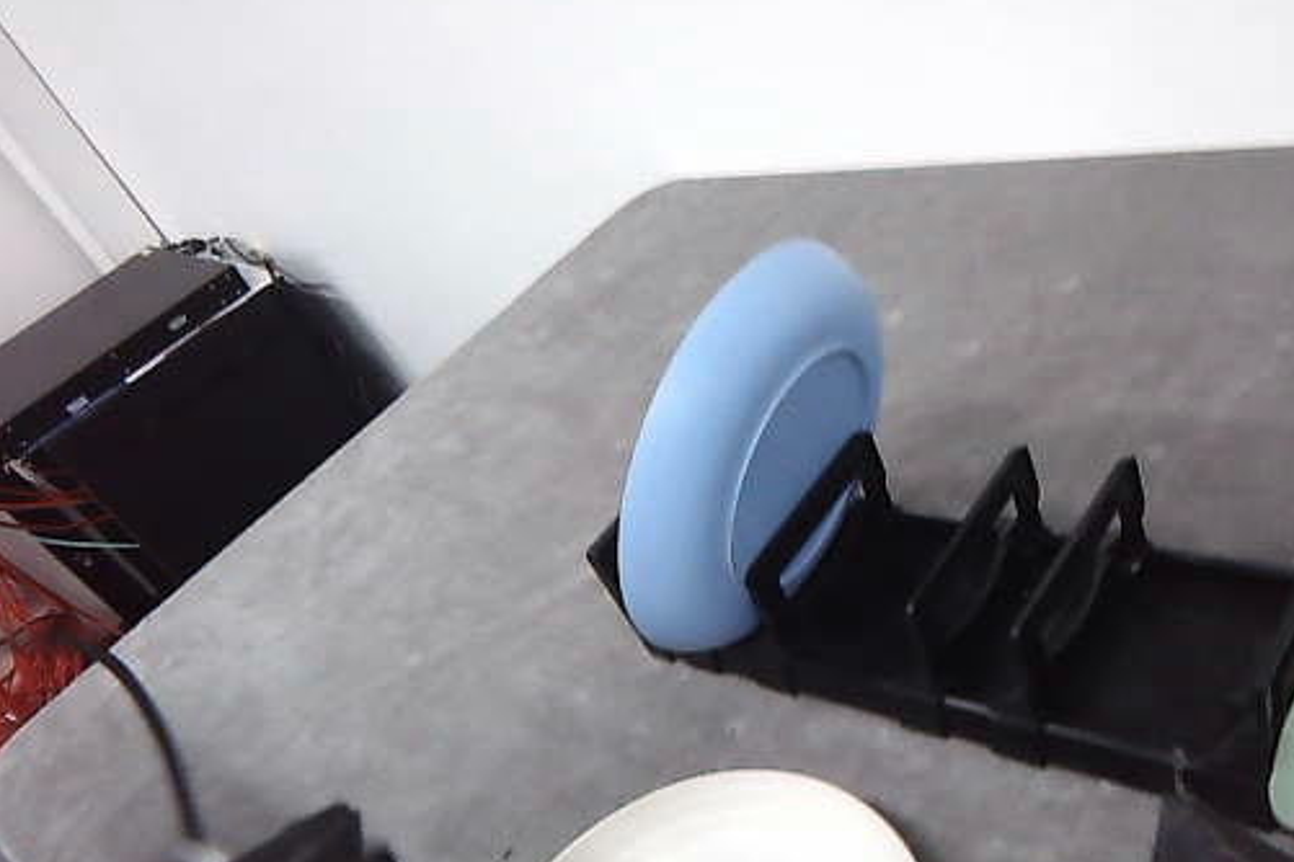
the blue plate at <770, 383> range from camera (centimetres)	47.6
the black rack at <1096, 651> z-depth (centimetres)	50.1
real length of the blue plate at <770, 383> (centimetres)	18.2
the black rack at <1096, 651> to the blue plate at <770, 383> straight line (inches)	7.1
